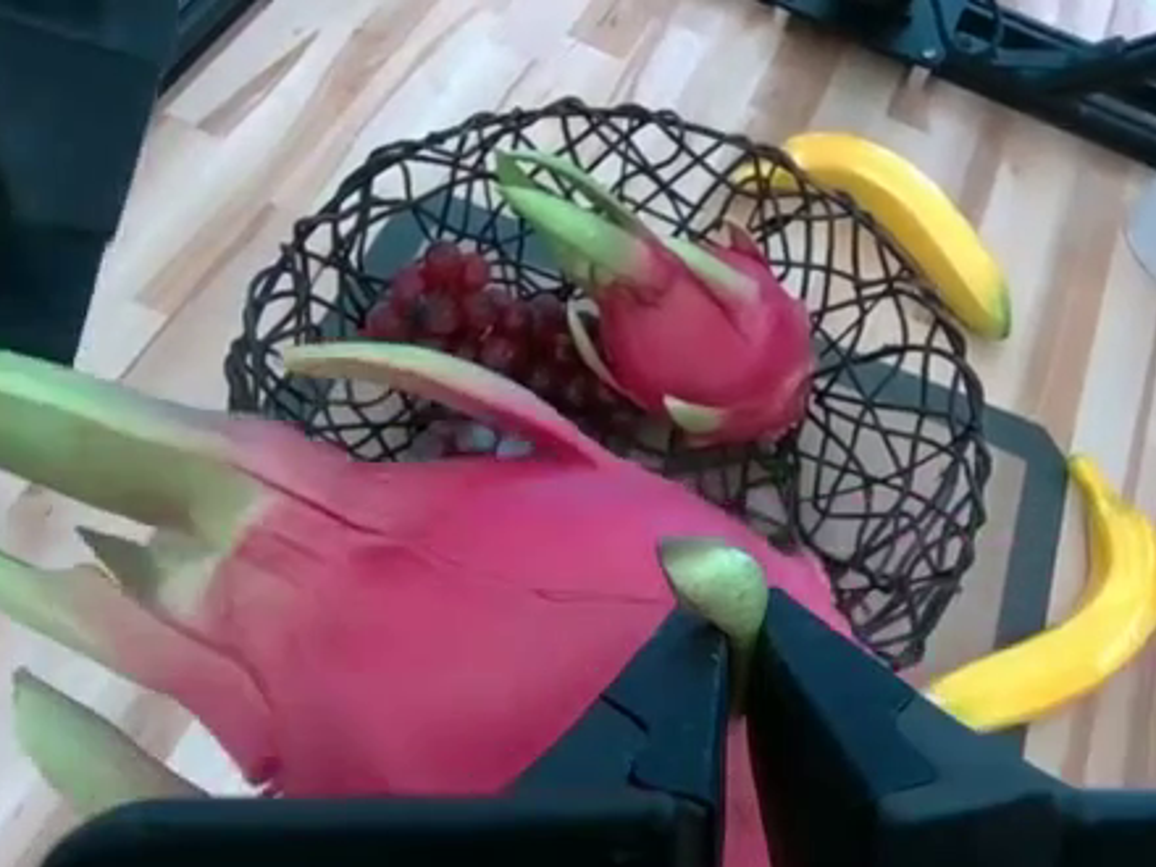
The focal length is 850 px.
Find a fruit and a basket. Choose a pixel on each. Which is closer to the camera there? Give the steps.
Fruit: pixel (847, 161), depth ~ 53.3 cm
Basket: pixel (860, 489), depth ~ 45.3 cm
Comparison: 45.3 < 53.3
Closer to the camera: basket
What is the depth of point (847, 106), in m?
0.594
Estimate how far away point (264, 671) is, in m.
0.128
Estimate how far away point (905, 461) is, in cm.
47.8
